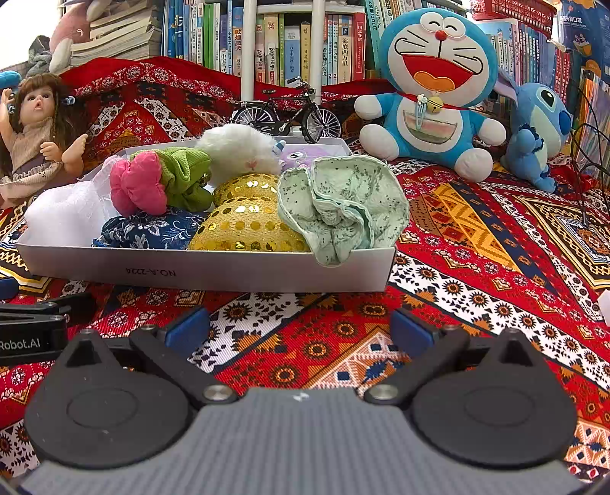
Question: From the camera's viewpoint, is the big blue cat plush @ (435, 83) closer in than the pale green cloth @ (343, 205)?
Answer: No

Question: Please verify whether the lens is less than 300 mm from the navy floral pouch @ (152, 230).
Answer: Yes

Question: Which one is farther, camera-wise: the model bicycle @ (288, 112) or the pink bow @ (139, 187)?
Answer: The model bicycle

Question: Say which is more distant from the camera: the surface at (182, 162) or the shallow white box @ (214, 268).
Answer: The surface at (182, 162)

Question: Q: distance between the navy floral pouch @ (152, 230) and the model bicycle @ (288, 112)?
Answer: 323 mm

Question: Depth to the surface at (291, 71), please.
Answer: 434 mm

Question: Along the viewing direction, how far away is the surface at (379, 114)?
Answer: 368 mm

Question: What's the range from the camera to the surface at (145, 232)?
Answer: 164 mm

